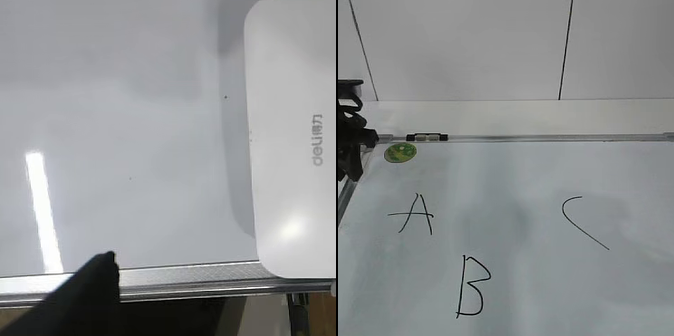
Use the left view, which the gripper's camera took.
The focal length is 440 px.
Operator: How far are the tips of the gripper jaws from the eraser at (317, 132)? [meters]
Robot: 0.109 m
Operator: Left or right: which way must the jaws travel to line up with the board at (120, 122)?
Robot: left
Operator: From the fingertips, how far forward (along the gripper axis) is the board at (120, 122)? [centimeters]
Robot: 15.1 cm
